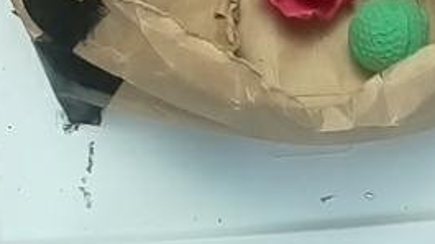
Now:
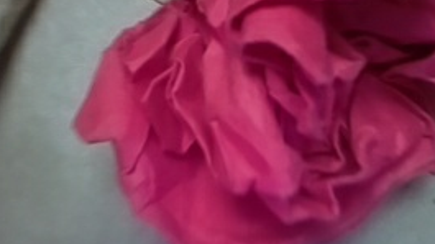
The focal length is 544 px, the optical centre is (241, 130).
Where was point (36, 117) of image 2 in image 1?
out of view
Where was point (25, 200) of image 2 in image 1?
[261, 18]
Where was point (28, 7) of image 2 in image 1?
out of view
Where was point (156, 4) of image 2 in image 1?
out of view
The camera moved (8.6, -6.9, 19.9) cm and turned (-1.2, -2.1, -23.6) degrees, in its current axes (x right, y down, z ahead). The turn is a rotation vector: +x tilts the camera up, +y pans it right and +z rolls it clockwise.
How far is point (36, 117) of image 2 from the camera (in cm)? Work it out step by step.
Same point in image 1: out of view, so can't triangulate
Depth by eye ≈ 10.0 cm
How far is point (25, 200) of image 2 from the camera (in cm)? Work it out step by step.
Same point in image 1: (261, 18)
Lens distortion: small
With the camera's turn undone = (261, 18) rotated by (1.2, 2.1, 23.6) degrees = (326, 28)
Disparity in x = 326 - 25 = 301 px
Pixels from centre = 326 - 241 = 85 px
Depth = (focal length · move right - pixels from centre · move ahead) / disparity = (544 · 8.6 - 85 · 19.9) / 301 = (4678.4 - 1691.5) / 301 = 2986.9 / 301 = 9.9 cm
